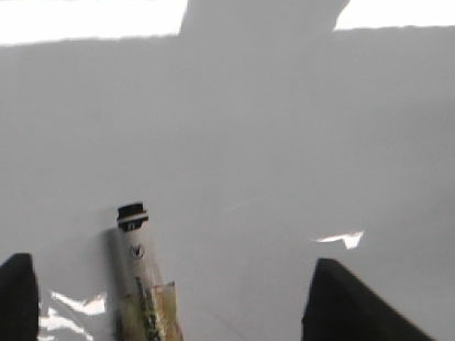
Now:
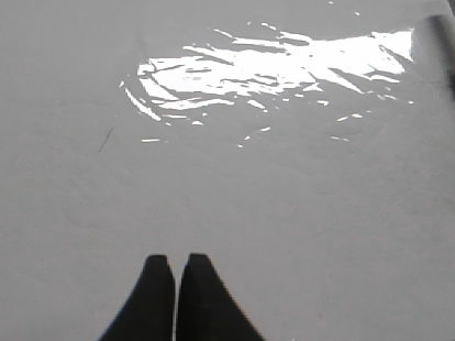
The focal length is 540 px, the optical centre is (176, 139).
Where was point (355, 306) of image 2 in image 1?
out of view
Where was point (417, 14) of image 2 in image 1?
[90, 229]
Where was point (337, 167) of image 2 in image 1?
out of view
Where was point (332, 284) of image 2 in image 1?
out of view
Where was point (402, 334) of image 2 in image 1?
out of view
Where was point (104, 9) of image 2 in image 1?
out of view
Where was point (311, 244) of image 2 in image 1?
out of view
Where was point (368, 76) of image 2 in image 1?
hidden
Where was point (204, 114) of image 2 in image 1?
out of view
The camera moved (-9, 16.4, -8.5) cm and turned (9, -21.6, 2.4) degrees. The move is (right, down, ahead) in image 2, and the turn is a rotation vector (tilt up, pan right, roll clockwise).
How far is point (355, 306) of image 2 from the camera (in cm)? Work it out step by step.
Same point in image 1: out of view, so can't triangulate
Estimated depth: about 27.1 cm
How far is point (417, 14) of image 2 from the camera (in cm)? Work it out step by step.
Same point in image 1: (90, 229)
Lens distortion: small
Corrected for the turn = (90, 229) rotated by (-9, 21.6, -2.4) degrees = (303, 321)
Shift in y = 321 - 14 = 307 px
Pixels from centre = 321 - 139 = 182 px
Depth = (focal length * move down - pixels from centre * move ahead) / shift = (540 * 16.4 - 182 * (-8.5)) / 307 = (8856 - (-1547)) / 307 = 10403 / 307 = 33.9 cm
